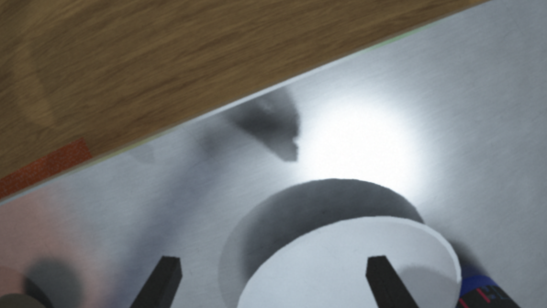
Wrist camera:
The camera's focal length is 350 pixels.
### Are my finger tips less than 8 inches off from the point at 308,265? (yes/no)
Yes.

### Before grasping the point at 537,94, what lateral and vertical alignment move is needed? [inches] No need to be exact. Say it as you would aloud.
Right: seven inches and up: two inches.

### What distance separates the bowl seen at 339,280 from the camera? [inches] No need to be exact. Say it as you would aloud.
Eight inches.

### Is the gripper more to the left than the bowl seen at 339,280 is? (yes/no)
Yes.

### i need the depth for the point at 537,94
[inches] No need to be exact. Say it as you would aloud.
Eight inches.

